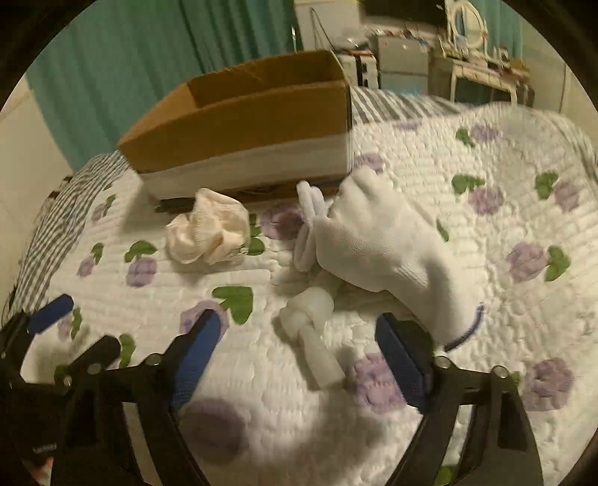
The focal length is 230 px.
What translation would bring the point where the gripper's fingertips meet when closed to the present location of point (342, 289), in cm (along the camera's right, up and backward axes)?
(3.1, 0.9, -3.1)

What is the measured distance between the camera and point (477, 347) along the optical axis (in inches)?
4.44

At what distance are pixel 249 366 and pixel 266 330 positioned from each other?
0.095ft

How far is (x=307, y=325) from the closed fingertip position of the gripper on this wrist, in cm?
1.0

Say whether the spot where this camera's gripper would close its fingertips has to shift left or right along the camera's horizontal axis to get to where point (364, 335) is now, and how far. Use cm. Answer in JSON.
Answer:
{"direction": "right", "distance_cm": 4.3}

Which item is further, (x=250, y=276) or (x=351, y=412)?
(x=250, y=276)

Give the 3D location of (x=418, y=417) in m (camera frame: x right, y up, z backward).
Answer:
(0.074, -0.101, -0.098)

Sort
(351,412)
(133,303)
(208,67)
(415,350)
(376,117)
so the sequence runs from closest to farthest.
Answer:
(415,350), (351,412), (133,303), (376,117), (208,67)

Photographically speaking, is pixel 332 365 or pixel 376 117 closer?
pixel 332 365

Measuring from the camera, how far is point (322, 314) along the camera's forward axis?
136mm

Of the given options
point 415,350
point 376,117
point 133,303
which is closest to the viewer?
point 415,350

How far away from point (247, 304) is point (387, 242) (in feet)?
0.36

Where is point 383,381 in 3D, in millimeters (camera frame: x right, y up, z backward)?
(52, -80, -117)

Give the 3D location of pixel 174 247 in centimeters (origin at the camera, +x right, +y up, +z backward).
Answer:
(-11.2, 0.2, -18.9)

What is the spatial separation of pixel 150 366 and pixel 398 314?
5.73 inches

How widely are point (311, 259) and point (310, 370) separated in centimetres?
7.9

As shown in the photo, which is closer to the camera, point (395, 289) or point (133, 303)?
point (395, 289)

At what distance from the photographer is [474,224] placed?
169 millimetres

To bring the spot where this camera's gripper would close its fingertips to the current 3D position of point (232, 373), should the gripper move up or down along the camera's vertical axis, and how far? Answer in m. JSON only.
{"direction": "down", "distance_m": 0.043}

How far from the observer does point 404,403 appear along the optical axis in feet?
0.35

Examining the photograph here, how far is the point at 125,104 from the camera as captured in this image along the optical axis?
782 millimetres

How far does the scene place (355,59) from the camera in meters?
1.11

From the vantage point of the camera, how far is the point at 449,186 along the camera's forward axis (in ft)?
0.65

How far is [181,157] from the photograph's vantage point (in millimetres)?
169

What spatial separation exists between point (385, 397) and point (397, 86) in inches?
72.04

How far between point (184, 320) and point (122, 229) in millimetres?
186

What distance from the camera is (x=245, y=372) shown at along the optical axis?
130 millimetres
